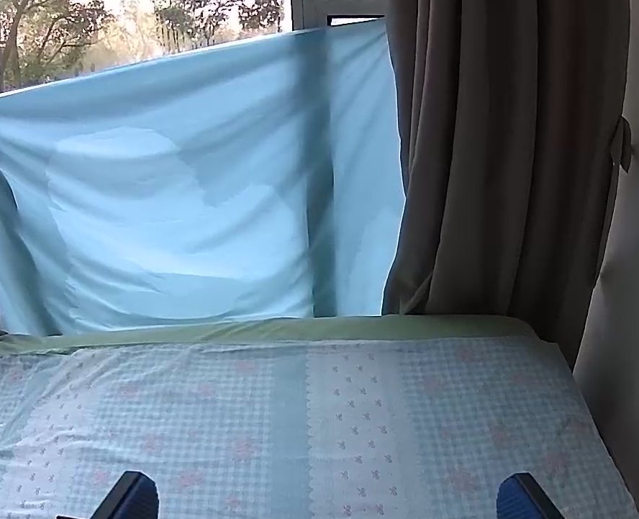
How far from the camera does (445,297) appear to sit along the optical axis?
0.98 meters

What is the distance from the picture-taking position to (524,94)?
75.1 centimetres

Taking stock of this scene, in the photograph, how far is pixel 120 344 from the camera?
0.94 metres

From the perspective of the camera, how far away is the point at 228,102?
3.207 feet

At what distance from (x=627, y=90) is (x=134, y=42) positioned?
1105 millimetres

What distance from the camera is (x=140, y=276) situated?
4.024 ft

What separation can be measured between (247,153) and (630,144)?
851 millimetres

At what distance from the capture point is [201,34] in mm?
941

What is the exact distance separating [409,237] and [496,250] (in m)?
0.20

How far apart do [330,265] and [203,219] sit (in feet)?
1.18

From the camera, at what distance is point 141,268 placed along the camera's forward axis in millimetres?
1192

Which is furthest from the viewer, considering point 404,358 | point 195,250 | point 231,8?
point 195,250

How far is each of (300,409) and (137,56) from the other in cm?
90.8

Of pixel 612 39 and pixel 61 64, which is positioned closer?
pixel 612 39

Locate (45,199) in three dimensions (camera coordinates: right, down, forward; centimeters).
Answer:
(-75.9, -20.8, 106.8)

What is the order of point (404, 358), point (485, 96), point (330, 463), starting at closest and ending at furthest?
point (330, 463) → point (485, 96) → point (404, 358)

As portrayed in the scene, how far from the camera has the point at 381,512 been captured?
1.838 feet

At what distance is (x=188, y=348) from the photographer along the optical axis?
913 mm

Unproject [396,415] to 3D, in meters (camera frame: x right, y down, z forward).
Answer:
(0.134, 0.267, 0.721)

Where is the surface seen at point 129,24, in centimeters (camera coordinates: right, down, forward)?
(-45.4, -61.0, 91.3)

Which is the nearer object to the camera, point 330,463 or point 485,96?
point 330,463

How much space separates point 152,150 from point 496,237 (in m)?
0.83

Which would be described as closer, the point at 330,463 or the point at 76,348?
the point at 330,463
